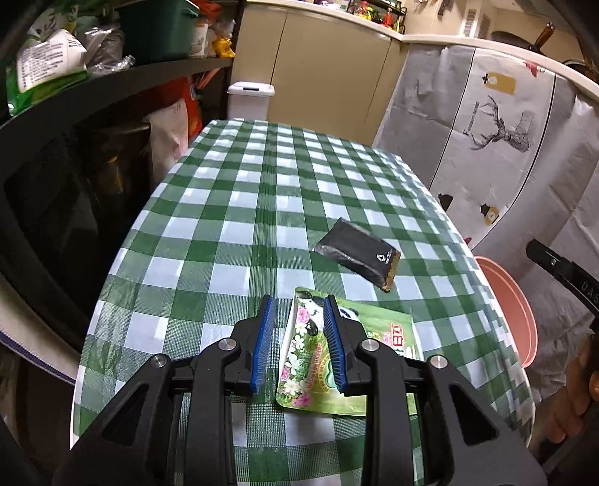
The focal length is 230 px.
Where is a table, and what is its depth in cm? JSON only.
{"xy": [232, 209], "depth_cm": 24.9}
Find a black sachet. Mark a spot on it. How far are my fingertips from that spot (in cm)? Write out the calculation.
Where the fingertips would meet: pixel (299, 303), depth ~ 13.1 cm
Black sachet: pixel (358, 254), depth ~ 23.3 cm
Forward = object depth - fingertip depth = 23.3 - 13.1 = 10.2 cm
Right of the fingertips ~ 6.0 cm
Down from the fingertips ~ -2.3 cm
Straight-line distance = sqrt(forward**2 + right**2 + down**2) = sqrt(10.2**2 + 6.0**2 + (-2.3)**2) = 12.1 cm
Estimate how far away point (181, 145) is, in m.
0.54
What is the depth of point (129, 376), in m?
0.10
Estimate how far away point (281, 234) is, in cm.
23.8
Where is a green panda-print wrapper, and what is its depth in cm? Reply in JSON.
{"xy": [318, 359], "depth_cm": 13.1}
